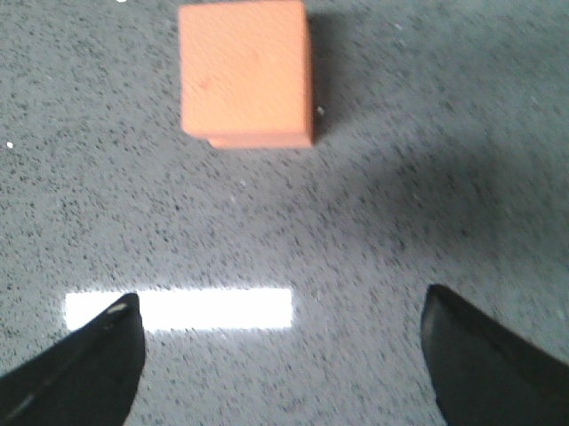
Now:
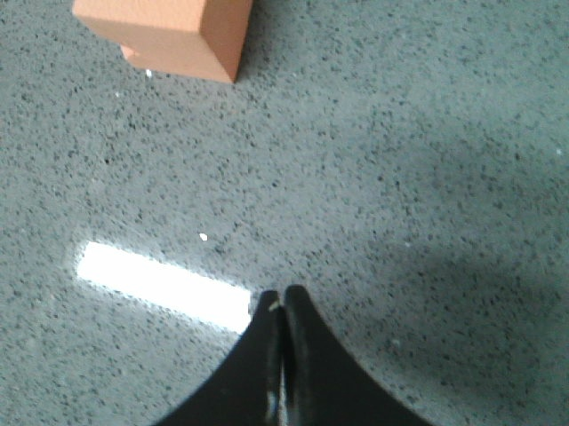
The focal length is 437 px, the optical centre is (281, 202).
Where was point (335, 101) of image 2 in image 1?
[33, 205]
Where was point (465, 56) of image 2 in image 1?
[117, 140]
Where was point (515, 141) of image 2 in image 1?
[172, 197]
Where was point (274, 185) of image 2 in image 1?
[8, 287]
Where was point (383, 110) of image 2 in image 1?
[71, 201]
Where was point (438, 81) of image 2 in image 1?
[104, 166]
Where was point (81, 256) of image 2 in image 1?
out of view
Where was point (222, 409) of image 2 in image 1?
on the gripper
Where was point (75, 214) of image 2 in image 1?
out of view
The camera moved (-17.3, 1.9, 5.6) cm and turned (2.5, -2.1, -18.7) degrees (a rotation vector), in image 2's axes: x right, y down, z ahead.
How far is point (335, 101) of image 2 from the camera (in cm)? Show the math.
In image 1: (33, 205)
Lens distortion: small
Without the rotation = (33, 205) rotated by (-2.5, 2.1, 18.7) degrees = (63, 148)
Parallax in x = 63 − 335 = -272 px
Pixels from centre = 63 − 281 = -218 px
Depth = (focal length × move right − pixels from centre × move ahead) ÷ parallax = (437 × (-17.3) − (-218) × 5.6) ÷ (-272) = (-7560.1 − (-1220.8)) ÷ (-272) = -6339.3 ÷ (-272) = 23.3 cm
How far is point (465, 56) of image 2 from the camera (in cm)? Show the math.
In image 1: (117, 140)
Lens distortion: small
Without the rotation = (117, 140) rotated by (-2.5, 2.1, 18.7) degrees = (161, 114)
Parallax in x = 161 − 465 = -304 px
Pixels from centre = 161 − 281 = -120 px
Depth = (focal length × move right − pixels from centre × move ahead) ÷ parallax = (437 × (-17.3) − (-120) × 5.6) ÷ (-304) = (-7560.1 − (-672)) ÷ (-304) = -6888.1 ÷ (-304) = 22.7 cm
